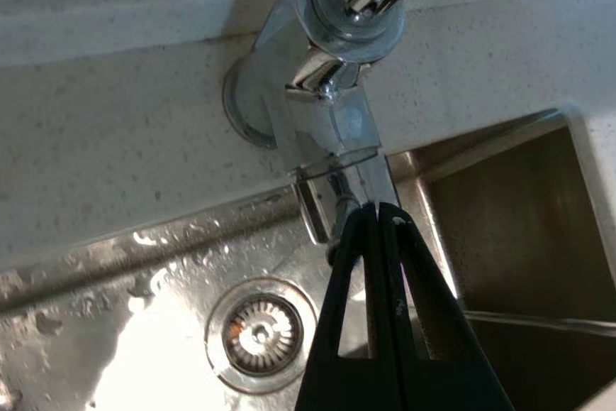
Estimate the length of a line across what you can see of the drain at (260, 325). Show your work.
Actual size ≈ 11.9 cm
Opposite edges: (244, 391), (273, 279)
Size in pixels = √((273 - 244)² + (391 - 279)²) = 116 px
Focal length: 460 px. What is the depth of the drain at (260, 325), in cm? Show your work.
Distance from the camera = focal length × actual size / size in pixels = 460 × 11.9 / 116 = 47.2 cm
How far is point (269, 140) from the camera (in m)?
0.269
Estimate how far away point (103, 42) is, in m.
0.232
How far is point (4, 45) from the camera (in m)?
0.211
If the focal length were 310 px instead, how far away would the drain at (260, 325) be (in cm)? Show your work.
Distance from the camera = focal length × actual size / size in pixels = 310 × 11.9 / 116 = 31.8 cm
